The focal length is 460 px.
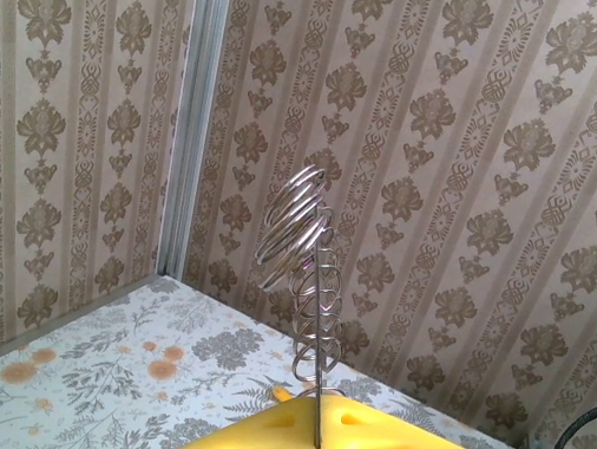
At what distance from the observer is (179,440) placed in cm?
55.6

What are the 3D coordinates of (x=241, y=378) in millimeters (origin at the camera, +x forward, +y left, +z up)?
(685, 87, -233)

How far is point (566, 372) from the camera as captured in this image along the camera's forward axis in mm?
682

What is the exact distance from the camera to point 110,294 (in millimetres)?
801

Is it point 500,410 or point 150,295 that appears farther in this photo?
point 150,295

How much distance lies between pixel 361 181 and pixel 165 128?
0.353 metres

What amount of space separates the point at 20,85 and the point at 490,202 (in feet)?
2.093

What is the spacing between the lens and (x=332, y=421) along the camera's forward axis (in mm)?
77

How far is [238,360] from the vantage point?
0.721 meters

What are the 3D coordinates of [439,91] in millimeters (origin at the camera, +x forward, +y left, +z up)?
(673, -205, 192)

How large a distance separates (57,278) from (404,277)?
21.65 inches

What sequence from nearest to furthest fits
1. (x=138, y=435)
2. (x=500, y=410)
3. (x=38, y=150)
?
(x=138, y=435) < (x=38, y=150) < (x=500, y=410)

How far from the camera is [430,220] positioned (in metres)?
0.719

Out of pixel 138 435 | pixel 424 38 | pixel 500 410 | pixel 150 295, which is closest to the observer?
pixel 138 435

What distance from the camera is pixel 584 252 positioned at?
63.8 cm

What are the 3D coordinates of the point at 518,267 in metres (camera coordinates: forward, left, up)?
(0.679, -0.331, -0.065)

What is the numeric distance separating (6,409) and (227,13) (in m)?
0.661

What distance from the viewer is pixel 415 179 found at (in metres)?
0.715

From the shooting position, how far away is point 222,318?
817mm

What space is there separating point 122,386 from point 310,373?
28.8 centimetres

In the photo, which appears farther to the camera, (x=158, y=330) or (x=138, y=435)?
(x=158, y=330)

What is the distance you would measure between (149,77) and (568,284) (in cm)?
70.7

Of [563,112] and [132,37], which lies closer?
[563,112]
